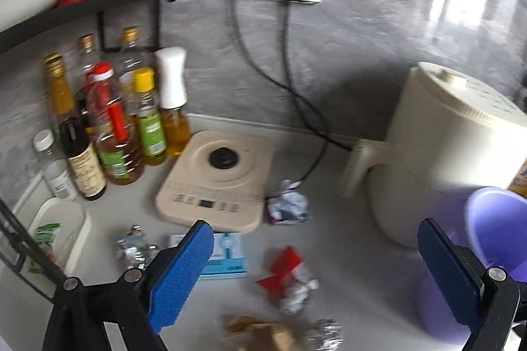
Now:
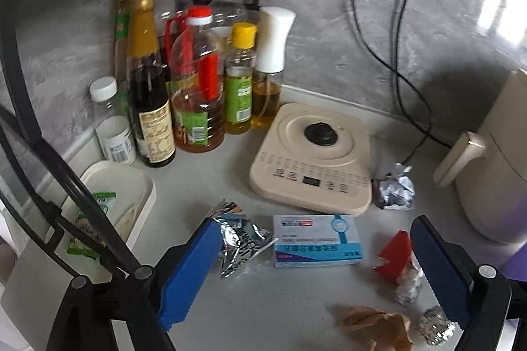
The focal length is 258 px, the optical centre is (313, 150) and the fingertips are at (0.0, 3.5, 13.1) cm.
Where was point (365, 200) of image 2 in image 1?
[254, 218]
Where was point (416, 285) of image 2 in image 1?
[301, 297]
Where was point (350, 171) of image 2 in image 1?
[244, 191]
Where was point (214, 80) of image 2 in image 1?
[122, 124]
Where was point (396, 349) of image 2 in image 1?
out of view
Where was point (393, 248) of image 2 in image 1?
[280, 262]
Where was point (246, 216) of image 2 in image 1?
[144, 236]
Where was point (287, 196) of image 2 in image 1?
[184, 218]
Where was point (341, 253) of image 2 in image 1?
[225, 267]
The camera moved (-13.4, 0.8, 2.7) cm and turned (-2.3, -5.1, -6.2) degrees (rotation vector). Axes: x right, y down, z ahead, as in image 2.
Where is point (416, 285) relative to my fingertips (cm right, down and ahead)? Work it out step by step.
Match in image 1: (301, 297)
Lens distortion: too large to triangulate
Depth ≈ 25.9 cm
Right of the camera ≈ 12.2 cm
Down from the camera ≈ 16.1 cm
Offset = (right, down, depth) − fingertips = (12.2, 16.1, 25.9) − (0.0, 3.5, 13.1) = (12.2, 12.6, 12.8) cm
Between the fingers? no
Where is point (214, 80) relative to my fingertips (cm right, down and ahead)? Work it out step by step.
Match in image 1: (122, 124)
Lens distortion: too large to triangulate
Depth ≈ 31.8 cm
Right of the camera ≈ -13.2 cm
Down from the camera ≈ -9.3 cm
Offset = (right, down, depth) − fingertips = (-13.2, -9.3, 31.8) − (0.0, 3.5, 13.1) = (-13.2, -12.8, 18.7) cm
Between the fingers? no
